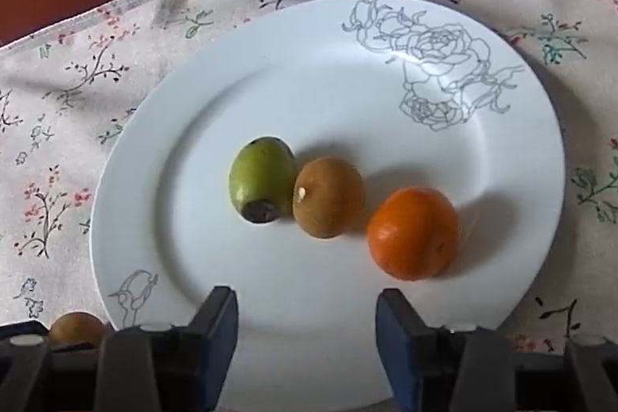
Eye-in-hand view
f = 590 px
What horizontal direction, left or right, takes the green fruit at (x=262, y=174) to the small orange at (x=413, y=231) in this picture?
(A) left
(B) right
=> B
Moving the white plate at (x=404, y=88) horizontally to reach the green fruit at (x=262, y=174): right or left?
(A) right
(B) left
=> B
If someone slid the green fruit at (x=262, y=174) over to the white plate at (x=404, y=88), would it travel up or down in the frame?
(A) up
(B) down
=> A
